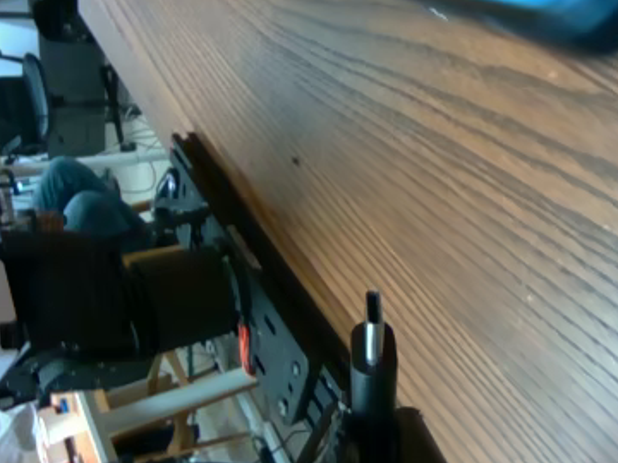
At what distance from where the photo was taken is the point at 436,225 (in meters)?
0.245

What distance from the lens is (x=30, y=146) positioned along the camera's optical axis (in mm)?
2685

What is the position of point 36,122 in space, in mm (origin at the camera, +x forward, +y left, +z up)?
(2700, 1211, 493)

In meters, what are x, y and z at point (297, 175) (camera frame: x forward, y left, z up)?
(0.343, 0.005, 0.034)

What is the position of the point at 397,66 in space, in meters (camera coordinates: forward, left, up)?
(0.250, -0.041, 0.075)

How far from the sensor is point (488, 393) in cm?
23.4

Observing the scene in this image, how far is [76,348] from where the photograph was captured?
291 millimetres

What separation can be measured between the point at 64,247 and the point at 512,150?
0.765 feet

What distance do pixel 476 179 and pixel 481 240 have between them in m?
0.026

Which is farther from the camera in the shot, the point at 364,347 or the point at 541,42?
the point at 541,42

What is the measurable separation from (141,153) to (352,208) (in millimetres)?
2536

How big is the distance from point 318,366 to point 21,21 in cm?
302.4

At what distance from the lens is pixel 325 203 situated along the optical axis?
1.054 ft

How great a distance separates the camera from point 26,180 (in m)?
1.948

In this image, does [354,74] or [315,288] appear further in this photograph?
[315,288]

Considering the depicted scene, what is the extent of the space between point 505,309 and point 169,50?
0.384 m

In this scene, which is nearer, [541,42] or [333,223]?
[541,42]

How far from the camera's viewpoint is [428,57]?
0.760 feet

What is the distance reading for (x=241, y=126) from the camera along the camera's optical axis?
1.302 feet

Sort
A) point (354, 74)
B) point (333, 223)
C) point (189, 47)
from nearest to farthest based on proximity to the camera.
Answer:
point (354, 74) → point (333, 223) → point (189, 47)

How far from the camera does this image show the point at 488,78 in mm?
206

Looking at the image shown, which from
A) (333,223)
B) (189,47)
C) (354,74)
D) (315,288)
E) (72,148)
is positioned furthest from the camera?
(72,148)

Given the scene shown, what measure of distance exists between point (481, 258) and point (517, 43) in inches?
3.38
